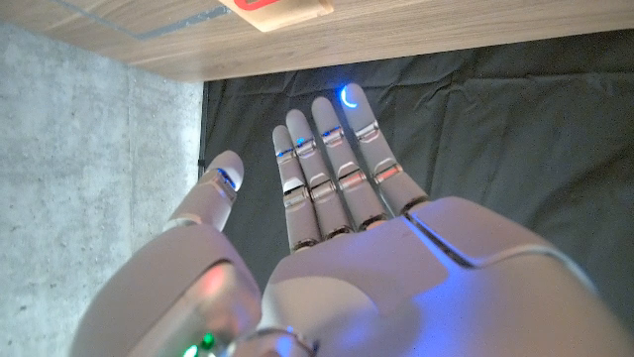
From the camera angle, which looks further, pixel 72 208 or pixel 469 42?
pixel 72 208

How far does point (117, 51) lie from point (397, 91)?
2.335 ft

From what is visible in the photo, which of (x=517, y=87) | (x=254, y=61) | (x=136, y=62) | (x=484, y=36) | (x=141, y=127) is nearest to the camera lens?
(x=484, y=36)

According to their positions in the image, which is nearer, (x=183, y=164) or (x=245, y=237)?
(x=245, y=237)

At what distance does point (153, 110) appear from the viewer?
75.4 centimetres

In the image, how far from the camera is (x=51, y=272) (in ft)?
1.886

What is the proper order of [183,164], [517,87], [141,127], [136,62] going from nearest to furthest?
1. [517,87]
2. [136,62]
3. [141,127]
4. [183,164]

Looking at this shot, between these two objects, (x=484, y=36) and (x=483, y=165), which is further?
(x=483, y=165)

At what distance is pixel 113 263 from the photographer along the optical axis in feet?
2.298

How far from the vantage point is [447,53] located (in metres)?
0.471

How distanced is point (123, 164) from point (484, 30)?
96.2 centimetres

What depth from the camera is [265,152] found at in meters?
0.711

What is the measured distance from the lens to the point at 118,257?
0.710 meters

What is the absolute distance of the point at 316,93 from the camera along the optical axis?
607mm

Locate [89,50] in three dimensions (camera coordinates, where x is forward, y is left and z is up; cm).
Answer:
(57.3, 57.8, 32.0)

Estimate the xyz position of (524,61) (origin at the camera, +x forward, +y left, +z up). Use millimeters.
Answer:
(424, -409, 216)

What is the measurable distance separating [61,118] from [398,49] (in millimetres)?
830

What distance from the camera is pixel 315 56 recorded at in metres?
0.515

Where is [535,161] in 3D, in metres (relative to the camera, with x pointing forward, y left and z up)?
(0.443, -0.449, 0.042)

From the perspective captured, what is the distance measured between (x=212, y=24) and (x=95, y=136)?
0.505 m

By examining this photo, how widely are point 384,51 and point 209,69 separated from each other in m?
0.502

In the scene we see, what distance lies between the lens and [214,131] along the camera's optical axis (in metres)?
0.836

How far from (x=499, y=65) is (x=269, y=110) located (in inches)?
22.17
